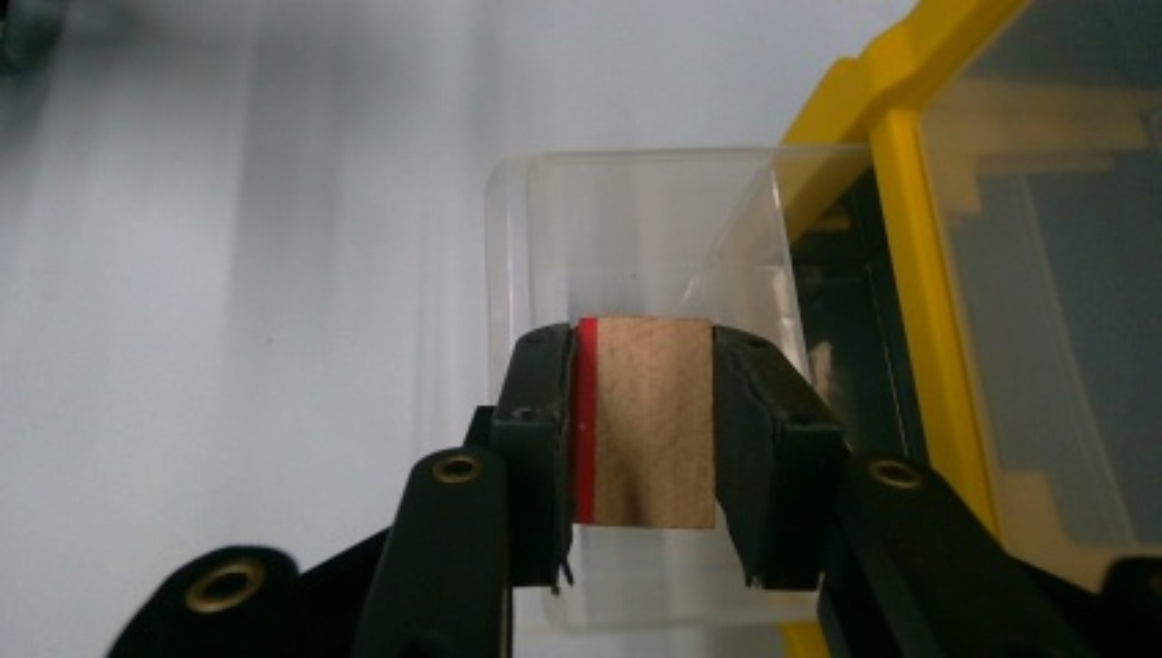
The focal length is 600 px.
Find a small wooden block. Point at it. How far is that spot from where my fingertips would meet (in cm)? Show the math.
Where the fingertips would meet: at (627, 363), depth ≈ 11.2 cm
Small wooden block: at (642, 390), depth ≈ 8.1 cm
Ahead = object depth − fingertip depth = 8.1 − 11.2 = -3.1 cm
Right of the fingertips ≈ 0.0 cm
Down from the fingertips ≈ 0.2 cm
Total distance = √(ahead² + right² + down²) = √((-3.1)² + 0.0² + 0.2²) = 3.1 cm
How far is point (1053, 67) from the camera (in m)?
0.112
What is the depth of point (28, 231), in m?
0.251
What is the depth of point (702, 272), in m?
0.233
